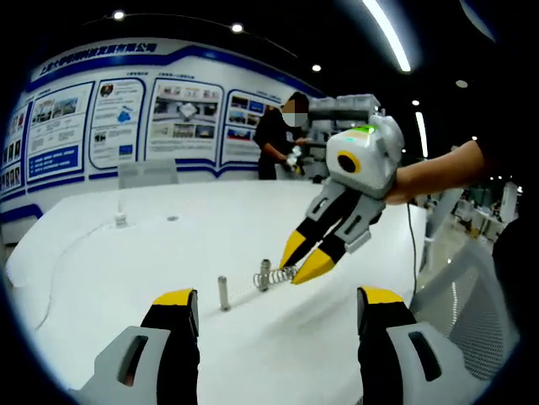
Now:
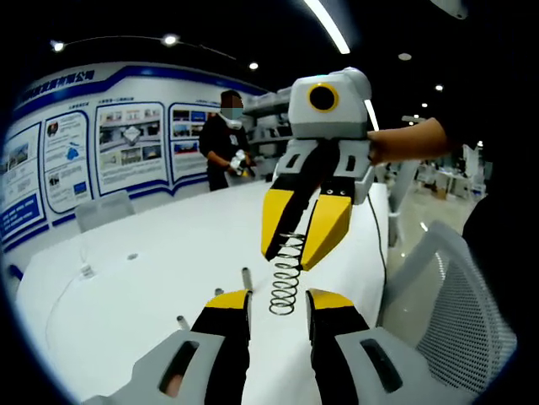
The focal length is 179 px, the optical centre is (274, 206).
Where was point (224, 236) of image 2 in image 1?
[269, 220]
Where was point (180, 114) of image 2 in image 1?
[239, 101]
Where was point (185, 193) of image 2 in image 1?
[231, 177]
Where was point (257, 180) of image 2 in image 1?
[304, 179]
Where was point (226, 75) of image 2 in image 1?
[287, 72]
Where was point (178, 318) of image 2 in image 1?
[220, 277]
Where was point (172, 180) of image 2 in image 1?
[219, 163]
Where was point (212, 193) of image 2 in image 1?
[260, 182]
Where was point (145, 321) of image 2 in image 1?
[174, 277]
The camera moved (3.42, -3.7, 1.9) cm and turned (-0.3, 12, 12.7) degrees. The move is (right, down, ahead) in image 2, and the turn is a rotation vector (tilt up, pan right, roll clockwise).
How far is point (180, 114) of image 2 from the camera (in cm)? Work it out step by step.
In image 1: (239, 101)
Lens distortion: too large to triangulate
Estimated depth ≈ 193.3 cm
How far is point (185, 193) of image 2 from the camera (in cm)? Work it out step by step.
In image 1: (231, 177)
Lens distortion: too large to triangulate
Estimated depth ≈ 224.8 cm
